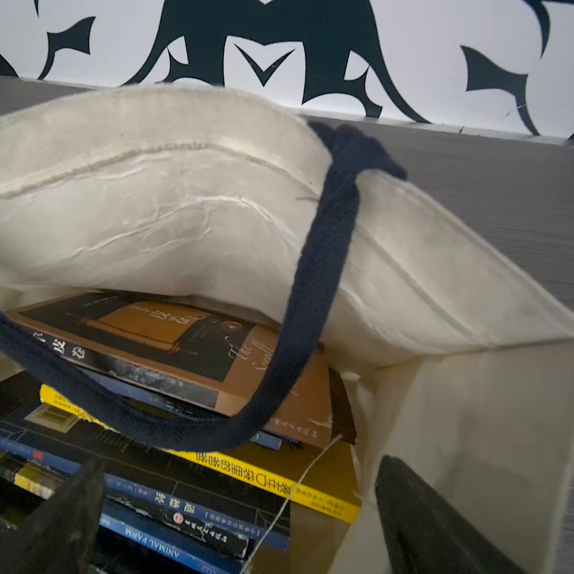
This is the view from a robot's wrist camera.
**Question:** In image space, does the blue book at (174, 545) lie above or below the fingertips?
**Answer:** In the picture, the blue book at (174, 545) is below the fingertips.

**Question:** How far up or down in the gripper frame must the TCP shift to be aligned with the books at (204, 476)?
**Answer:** Move 0.094 m down.

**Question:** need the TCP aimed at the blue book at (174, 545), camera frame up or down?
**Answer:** Looks like down.

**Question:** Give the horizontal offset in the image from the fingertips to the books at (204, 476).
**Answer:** 0.029 m to the left, roughly.

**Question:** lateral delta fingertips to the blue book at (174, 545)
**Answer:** Just about 0.043 m to the left.

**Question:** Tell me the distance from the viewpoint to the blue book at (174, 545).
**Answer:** 0.179 m.

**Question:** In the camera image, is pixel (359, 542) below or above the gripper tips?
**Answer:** Pixel (359, 542) appears below the gripper tips in the camera image.

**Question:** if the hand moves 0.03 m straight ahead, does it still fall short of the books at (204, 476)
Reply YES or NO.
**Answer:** YES.

